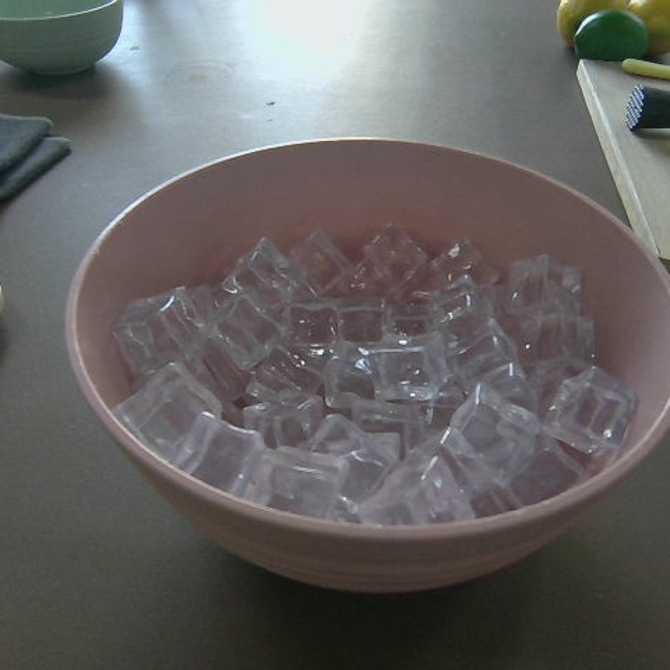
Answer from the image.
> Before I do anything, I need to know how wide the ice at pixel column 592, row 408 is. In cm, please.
3 centimetres
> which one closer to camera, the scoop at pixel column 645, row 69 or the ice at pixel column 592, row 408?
the ice
